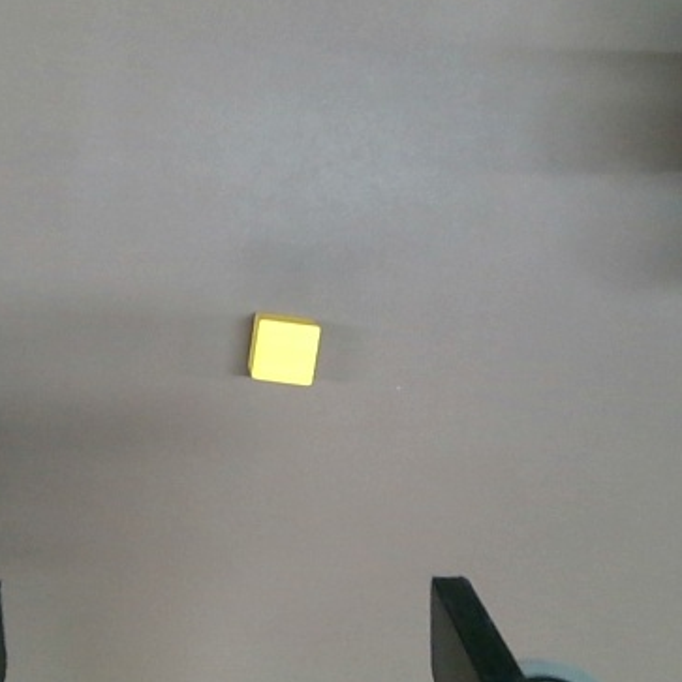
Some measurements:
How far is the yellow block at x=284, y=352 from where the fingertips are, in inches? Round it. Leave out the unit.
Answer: 17
